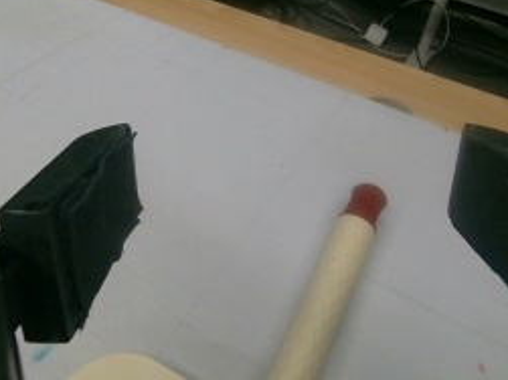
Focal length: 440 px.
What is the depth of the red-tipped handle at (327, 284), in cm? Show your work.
Real size: about 2.1 cm
Edge pixels: (312, 278), (350, 295)
Size in pixels = sqrt((350 - 312)^2 + (295 - 278)^2) = 42 px
Distance = focal length * real size / size in pixels = 440 * 2.1 / 42 = 22.0 cm
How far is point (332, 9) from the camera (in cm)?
187.0
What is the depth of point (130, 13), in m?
0.436
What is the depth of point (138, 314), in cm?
22.1
